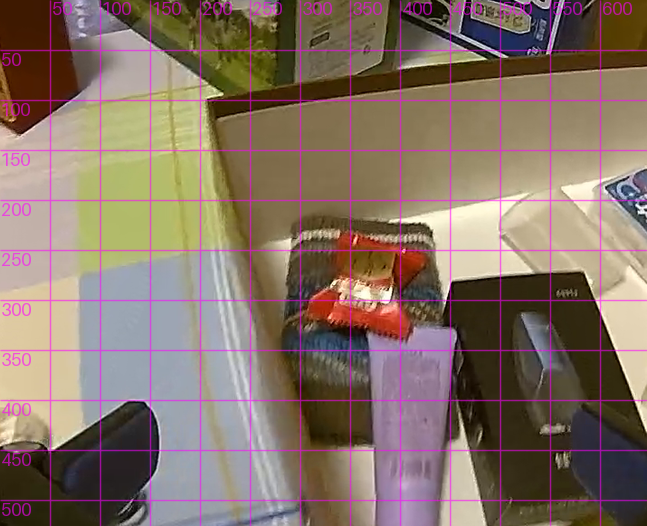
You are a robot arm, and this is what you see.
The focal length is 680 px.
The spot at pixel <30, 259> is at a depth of 412 mm.
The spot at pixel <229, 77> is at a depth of 504 mm.
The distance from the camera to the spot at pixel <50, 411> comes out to 346 mm.
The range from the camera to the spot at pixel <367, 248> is 377 mm.
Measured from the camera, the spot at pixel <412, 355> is 336 mm away.
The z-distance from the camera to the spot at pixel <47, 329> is 380 mm.
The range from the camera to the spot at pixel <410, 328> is 343 mm.
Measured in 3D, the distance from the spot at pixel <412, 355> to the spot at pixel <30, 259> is 252 mm.
